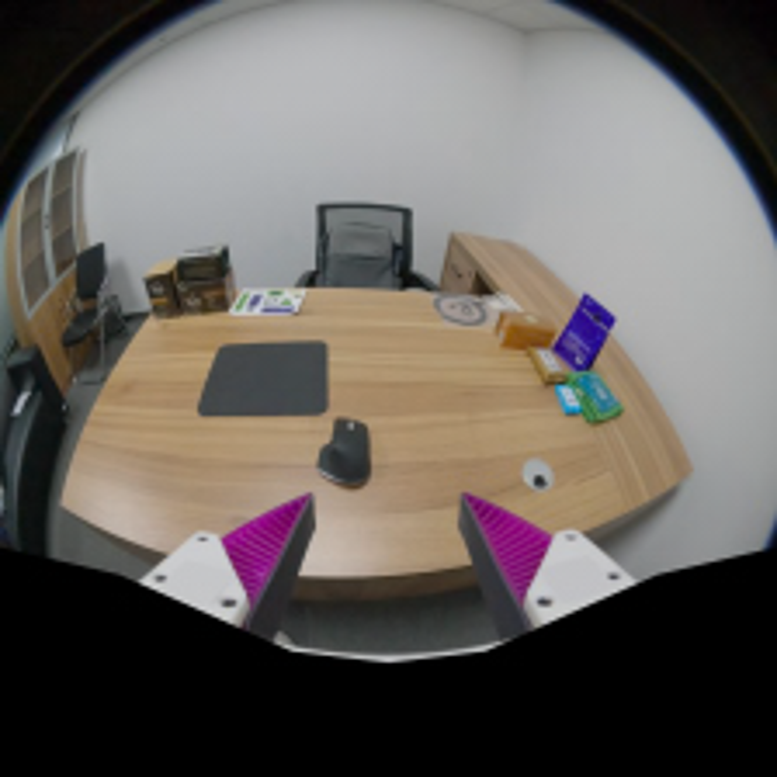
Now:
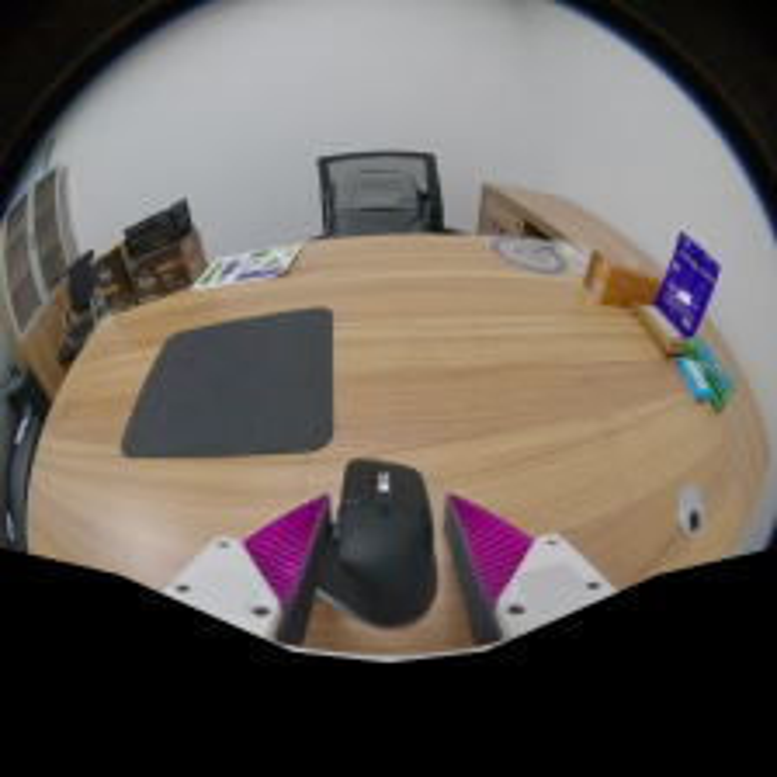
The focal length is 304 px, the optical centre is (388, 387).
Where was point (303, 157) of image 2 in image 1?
[303, 191]
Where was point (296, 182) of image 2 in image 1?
[295, 212]
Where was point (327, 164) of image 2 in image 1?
[325, 211]
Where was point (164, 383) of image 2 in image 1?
[224, 375]
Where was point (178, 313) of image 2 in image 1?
[222, 330]
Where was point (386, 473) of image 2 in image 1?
[352, 423]
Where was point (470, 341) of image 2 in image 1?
[401, 368]
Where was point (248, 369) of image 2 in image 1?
[280, 373]
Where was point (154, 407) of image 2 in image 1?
[219, 389]
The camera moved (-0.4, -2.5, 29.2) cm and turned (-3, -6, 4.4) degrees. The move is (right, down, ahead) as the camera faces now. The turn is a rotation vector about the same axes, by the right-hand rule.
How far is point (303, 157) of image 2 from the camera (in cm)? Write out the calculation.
Match in image 1: (303, 191)
Lens distortion: too large to triangulate
Depth by eye ≈ 118.3 cm
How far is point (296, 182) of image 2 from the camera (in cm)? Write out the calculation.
Match in image 1: (295, 212)
Lens distortion: too large to triangulate
Depth by eye ≈ 128.2 cm
